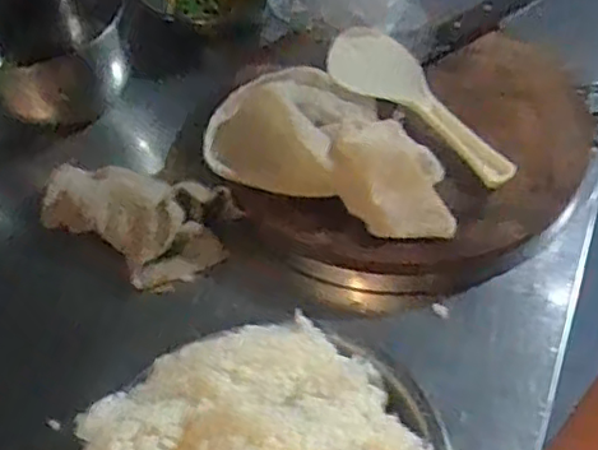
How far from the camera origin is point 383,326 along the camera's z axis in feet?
2.03

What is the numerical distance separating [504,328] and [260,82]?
0.33 m

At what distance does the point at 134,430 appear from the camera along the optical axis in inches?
17.16

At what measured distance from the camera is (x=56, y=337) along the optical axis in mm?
803

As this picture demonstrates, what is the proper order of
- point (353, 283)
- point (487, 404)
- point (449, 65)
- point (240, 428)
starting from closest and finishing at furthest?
1. point (240, 428)
2. point (487, 404)
3. point (353, 283)
4. point (449, 65)

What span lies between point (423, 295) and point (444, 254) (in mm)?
39

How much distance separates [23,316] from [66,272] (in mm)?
63

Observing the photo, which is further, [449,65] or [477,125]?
[449,65]

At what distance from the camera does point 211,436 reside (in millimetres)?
414

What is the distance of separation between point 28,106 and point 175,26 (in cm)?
18.3

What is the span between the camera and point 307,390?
45.5cm

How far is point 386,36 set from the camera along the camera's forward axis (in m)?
0.76

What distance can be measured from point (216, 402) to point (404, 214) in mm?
248

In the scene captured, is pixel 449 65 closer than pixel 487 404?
No

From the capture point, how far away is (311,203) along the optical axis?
626mm

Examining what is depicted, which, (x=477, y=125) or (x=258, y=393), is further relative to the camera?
(x=477, y=125)

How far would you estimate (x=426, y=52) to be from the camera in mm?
788

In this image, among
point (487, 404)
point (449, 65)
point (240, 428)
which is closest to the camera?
point (240, 428)

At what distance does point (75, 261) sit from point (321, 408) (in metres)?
0.45

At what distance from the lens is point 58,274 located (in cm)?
80.6

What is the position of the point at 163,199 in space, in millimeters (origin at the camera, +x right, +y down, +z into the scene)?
(-116, -22, 649)

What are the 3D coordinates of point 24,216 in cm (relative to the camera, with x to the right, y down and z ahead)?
(-29.5, -0.9, 81.7)

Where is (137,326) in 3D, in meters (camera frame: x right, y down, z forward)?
(-0.175, 0.111, 0.814)
